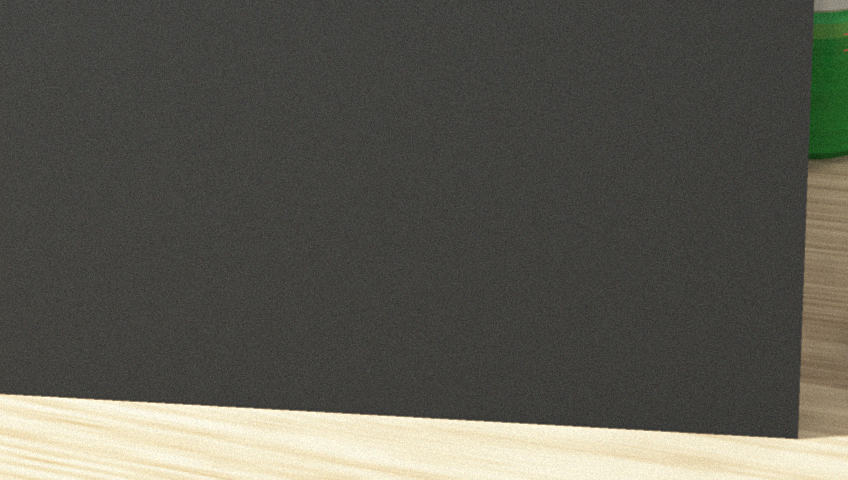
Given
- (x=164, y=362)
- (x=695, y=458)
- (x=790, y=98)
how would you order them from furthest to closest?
(x=164, y=362) > (x=695, y=458) > (x=790, y=98)

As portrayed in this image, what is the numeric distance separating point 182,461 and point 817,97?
0.450 m

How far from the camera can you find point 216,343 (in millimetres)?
808

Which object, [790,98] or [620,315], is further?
[620,315]

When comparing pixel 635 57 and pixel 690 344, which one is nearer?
pixel 635 57

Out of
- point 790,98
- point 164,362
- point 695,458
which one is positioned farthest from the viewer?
point 164,362

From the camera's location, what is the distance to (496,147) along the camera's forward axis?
0.742 m

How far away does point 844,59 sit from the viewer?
1.024 meters

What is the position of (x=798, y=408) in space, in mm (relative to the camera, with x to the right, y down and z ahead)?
(158, 71, 763)

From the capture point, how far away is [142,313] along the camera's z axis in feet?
2.655

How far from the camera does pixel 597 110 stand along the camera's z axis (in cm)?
72.6

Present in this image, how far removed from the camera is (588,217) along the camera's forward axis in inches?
29.38

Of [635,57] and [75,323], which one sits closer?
[635,57]

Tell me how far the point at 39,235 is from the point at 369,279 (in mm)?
150

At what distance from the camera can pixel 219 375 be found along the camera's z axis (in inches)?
32.07

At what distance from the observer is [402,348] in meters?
0.790

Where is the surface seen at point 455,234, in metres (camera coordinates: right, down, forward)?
(0.013, -0.002, 0.762)

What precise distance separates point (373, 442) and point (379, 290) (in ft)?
0.217

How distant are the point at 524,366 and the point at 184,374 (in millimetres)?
156

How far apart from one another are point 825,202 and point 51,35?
44.9cm

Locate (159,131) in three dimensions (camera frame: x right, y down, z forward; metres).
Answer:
(-0.112, -0.046, 0.770)

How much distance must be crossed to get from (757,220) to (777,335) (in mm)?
53

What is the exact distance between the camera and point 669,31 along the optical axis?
707mm
